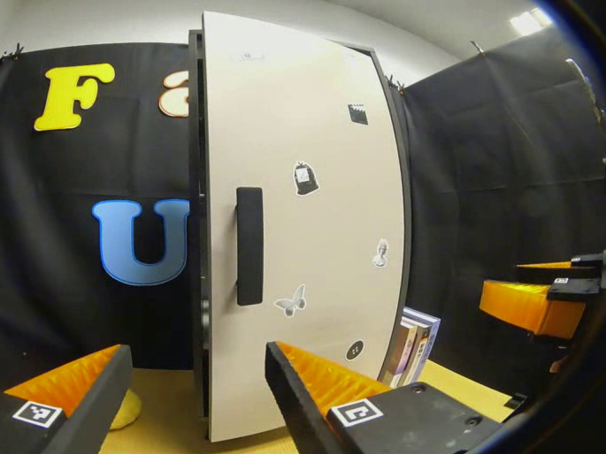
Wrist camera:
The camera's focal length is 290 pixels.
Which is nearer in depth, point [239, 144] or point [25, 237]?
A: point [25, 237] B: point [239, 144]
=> B
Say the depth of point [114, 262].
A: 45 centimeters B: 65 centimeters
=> B
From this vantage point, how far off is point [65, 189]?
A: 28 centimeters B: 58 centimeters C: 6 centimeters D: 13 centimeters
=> B
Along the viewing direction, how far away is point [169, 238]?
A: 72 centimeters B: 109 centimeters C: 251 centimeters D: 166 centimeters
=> A
